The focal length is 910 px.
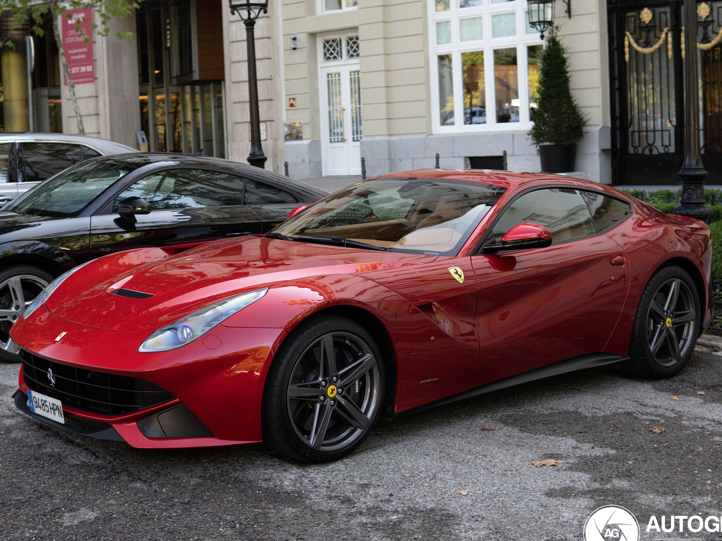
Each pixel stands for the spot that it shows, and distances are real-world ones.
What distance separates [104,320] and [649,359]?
346 cm

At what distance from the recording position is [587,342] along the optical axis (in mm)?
5492

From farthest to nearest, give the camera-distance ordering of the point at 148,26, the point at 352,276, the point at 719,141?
1. the point at 148,26
2. the point at 719,141
3. the point at 352,276

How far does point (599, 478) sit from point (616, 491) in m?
0.17

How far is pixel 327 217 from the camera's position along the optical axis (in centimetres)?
564

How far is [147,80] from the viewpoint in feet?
108

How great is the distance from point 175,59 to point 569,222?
89.0 feet

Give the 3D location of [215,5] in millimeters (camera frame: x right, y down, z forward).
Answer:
(-4459, -8123, 27895)

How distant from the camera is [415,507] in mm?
3858

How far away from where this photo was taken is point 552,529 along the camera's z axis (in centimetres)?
363

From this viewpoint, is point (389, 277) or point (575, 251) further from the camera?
point (575, 251)

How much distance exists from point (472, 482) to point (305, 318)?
1069 millimetres

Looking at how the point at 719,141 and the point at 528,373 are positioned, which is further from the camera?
the point at 719,141

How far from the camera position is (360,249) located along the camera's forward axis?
5020 millimetres

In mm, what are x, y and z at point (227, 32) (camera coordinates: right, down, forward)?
(-3386, -6053, 23104)

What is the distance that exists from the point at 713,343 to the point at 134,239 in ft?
14.9

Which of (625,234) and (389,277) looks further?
(625,234)

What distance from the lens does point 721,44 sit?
53.8 feet

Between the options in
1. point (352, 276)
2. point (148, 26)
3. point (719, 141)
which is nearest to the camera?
point (352, 276)

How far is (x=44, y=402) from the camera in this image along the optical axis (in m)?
4.38

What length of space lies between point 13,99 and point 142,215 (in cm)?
3212

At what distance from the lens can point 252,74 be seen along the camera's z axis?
1251 cm

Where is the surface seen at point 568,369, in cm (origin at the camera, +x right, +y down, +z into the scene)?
(122, 58, 536)
